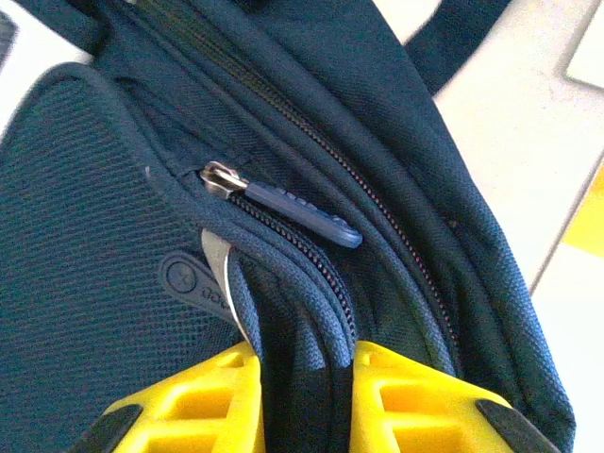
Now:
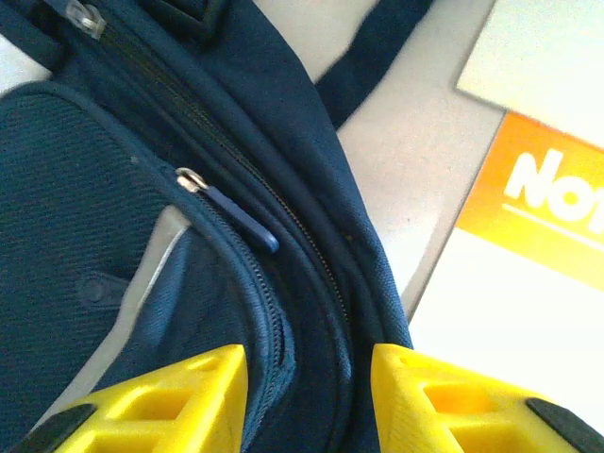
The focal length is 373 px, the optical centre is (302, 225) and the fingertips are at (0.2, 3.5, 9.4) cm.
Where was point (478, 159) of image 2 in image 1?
[593, 162]
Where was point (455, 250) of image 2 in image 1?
[564, 263]
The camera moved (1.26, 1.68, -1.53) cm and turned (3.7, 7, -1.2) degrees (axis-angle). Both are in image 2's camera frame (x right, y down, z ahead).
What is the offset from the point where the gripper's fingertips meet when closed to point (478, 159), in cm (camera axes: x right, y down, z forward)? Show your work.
In image 1: (593, 162)
Lens distortion: small
Corrected for the turn = (593, 162) rotated by (-3.7, -7, 1.2) degrees = (525, 196)
Parallax in x = 525 − 478 = 47 px
Pixels from centre = 525 − 302 = 223 px
Depth = (focal length × move right − pixels from centre × move ahead) ÷ parallax = (373 × 1.26 − 223 × (-1.53)) ÷ 47 = (469.98 − (-341.19)) ÷ 47 = 811.17 ÷ 47 = 17.3 cm
Right of the camera = (x − centre x) × depth ÷ focal length = (478 − 302) × 17.3 ÷ 373 = 8.2 cm
Down from the camera = (y − centre y) × depth ÷ focal length = (159 − 225) × 17.3 ÷ 373 = -3.1 cm
From the fingertips = (right, down, depth) − fingertips = (8.2, -3.1, 17.3) − (0.2, 3.5, 9.4) = (8.0, -6.6, 7.9) cm
Between the fingers? no
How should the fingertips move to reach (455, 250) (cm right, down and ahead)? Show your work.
In image 1: (564, 263)
Lens distortion: small
Corrected for the turn = (564, 263) rotated by (-3.7, -7, 1.2) degrees = (502, 289)
Parallax in x = 502 − 455 = 47 px
Pixels from centre = 502 − 302 = 200 px
Depth = (focal length × move right − pixels from centre × move ahead) ÷ parallax = (373 × 1.26 − 200 × (-1.53)) ÷ 47 = (469.98 − (-306)) ÷ 47 = 775.98 ÷ 47 = 16.5 cm
Right of the camera = (x − centre x) × depth ÷ focal length = (455 − 302) × 16.5 ÷ 373 = 6.8 cm
Down from the camera = (y − centre y) × depth ÷ focal length = (250 − 225) × 16.5 ÷ 373 = 1.1 cm
From the fingertips = (right, down, depth) − fingertips = (6.8, 1.1, 16.5) − (0.2, 3.5, 9.4) = (6.6, -2.4, 7.1) cm
Between the fingers? no
